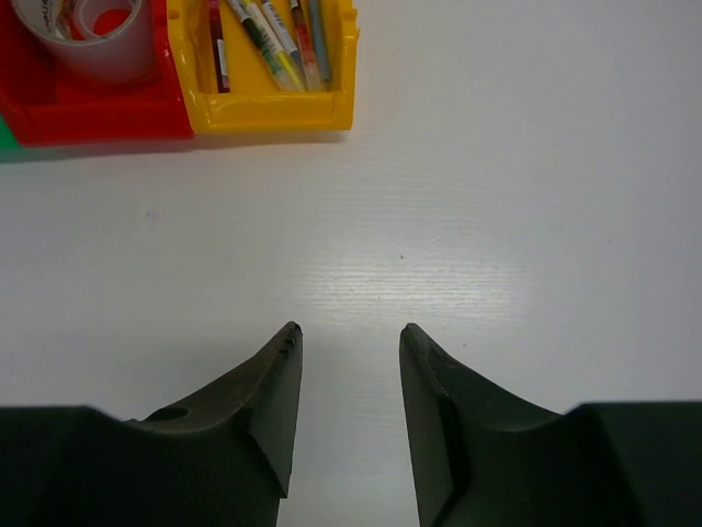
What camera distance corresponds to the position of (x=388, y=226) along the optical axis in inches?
13.63

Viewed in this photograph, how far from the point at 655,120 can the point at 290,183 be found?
332mm

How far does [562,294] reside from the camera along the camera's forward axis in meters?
0.352

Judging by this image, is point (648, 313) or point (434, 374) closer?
point (434, 374)

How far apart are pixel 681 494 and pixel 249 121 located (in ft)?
1.060

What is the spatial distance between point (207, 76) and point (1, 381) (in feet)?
0.860

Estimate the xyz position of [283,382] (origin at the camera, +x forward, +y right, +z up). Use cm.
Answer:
(10.6, -1.8, -2.9)

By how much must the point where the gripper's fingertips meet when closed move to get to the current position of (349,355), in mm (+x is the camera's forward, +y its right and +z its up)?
(181, -3, -44)

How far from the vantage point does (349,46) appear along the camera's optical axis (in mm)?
287

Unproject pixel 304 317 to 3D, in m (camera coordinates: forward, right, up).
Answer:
(0.330, -0.040, -0.039)

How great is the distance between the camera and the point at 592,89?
1.257 ft

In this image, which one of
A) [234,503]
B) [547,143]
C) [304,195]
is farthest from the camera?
[547,143]

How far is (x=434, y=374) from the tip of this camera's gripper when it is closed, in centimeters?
5.7

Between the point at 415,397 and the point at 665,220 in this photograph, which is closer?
the point at 415,397

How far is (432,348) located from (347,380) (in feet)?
0.727

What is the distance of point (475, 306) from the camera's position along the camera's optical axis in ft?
1.129

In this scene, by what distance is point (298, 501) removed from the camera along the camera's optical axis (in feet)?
1.022

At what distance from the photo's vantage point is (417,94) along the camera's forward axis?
36.5 cm

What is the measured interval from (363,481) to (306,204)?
0.214 m

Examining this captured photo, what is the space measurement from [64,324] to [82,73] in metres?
0.181

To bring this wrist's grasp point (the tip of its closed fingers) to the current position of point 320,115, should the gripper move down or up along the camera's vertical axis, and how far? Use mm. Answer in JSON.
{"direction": "up", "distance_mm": 135}

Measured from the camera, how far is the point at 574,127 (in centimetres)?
37.5

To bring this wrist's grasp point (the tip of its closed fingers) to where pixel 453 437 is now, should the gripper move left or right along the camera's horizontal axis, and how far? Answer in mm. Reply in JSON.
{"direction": "right", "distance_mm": 18}

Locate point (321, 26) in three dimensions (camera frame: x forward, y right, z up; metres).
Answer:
(0.350, -0.028, 0.195)

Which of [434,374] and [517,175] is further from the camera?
[517,175]

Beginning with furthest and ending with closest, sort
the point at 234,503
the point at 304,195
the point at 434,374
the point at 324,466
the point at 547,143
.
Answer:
the point at 547,143, the point at 304,195, the point at 324,466, the point at 434,374, the point at 234,503

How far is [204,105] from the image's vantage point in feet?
0.970
